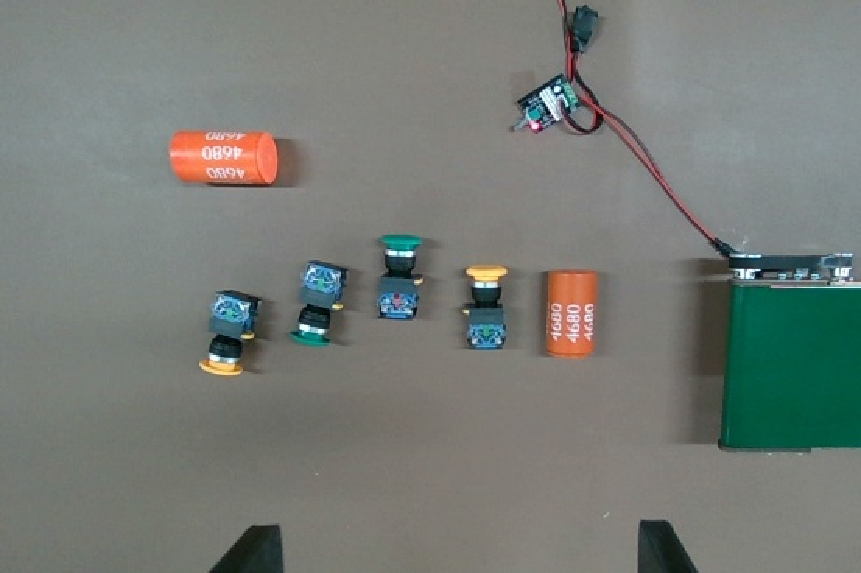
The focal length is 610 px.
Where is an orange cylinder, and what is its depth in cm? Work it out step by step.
Position in the image: (203, 156)
Endpoints: (222, 182), (224, 132)
Size in pixels = √((224 - 222)² + (182 - 132)²) = 50 px
True size ≈ 4.4 cm
Distance = focal length · true size / size in pixels = 610 · 4.4 / 50 = 53.7 cm
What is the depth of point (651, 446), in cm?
62.1
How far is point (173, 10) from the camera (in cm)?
55.3
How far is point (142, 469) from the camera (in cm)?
62.4
